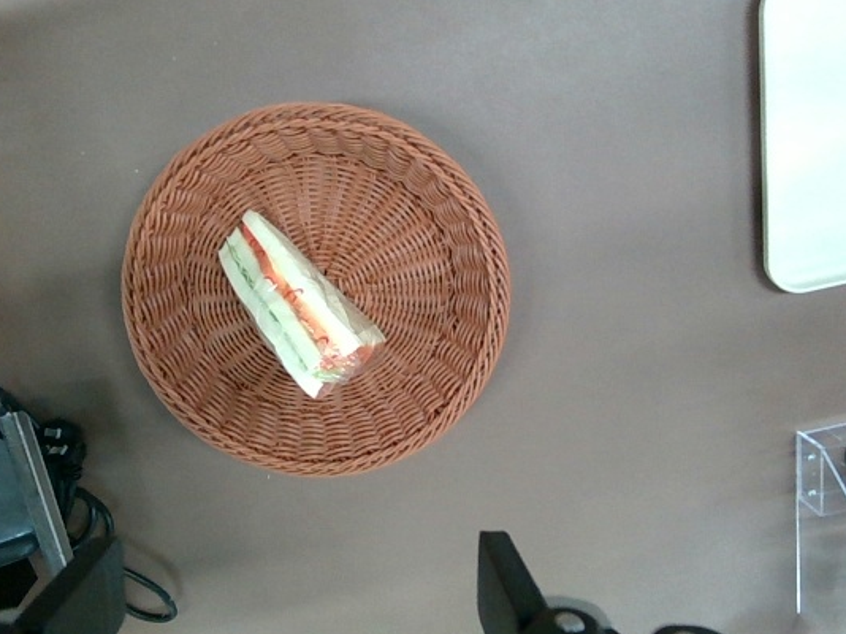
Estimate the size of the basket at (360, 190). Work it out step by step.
Real span ~ 29.2 cm
Edge pixels: (122, 289), (509, 289)
Span in the image = 509 - 122 = 387 px
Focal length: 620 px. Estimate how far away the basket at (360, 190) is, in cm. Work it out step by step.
Distance = focal length * real span / span in the image = 620 * 29.2 / 387 = 46.8 cm
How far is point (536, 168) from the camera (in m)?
0.501
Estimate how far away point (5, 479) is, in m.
0.487
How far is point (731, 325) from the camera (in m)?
0.545
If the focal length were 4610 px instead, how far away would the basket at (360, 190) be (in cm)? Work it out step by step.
Distance = focal length * real span / span in the image = 4610 * 29.2 / 387 = 347.8 cm
